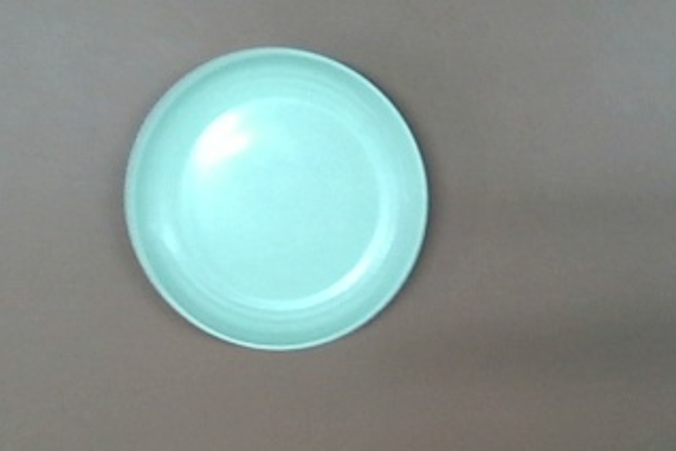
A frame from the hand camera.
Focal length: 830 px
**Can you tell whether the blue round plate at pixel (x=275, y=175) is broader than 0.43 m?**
no

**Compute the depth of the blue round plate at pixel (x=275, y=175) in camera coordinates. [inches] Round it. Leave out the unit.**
22

